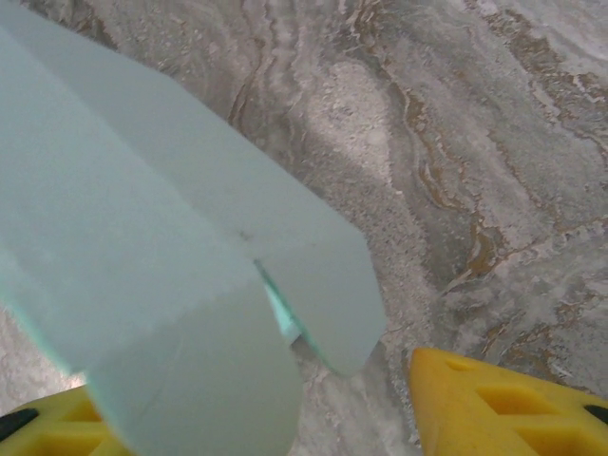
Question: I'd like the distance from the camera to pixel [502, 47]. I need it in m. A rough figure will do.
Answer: 0.25 m

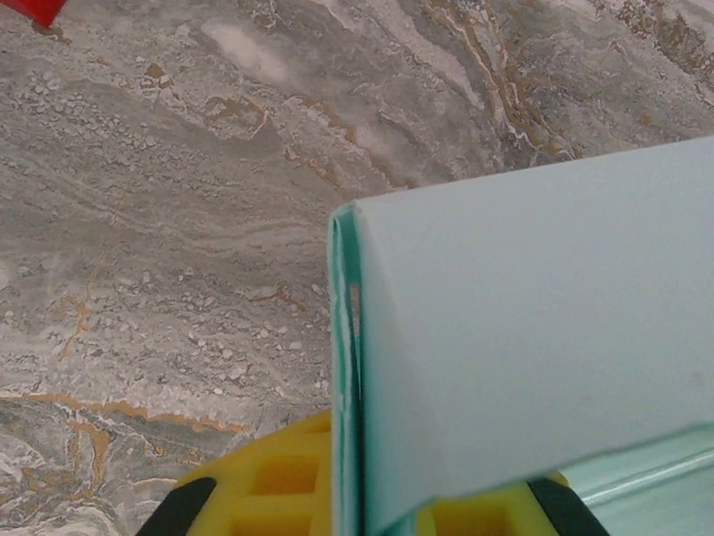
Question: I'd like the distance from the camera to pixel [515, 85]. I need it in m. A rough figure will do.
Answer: 0.20 m

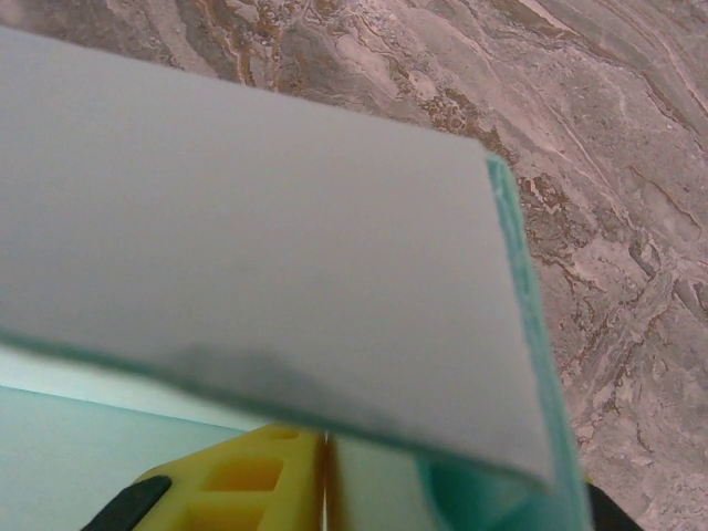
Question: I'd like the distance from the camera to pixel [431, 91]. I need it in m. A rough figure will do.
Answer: 0.22 m

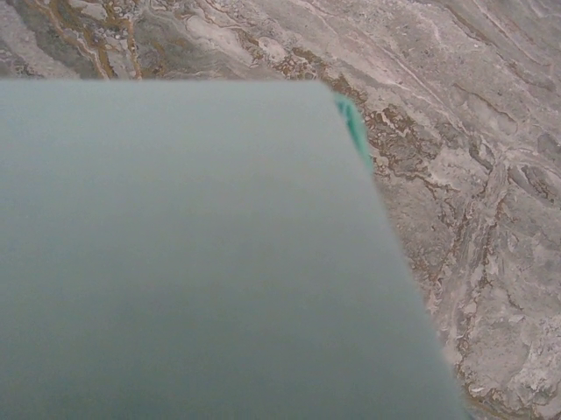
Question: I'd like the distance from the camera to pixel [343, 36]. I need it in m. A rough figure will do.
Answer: 0.22 m

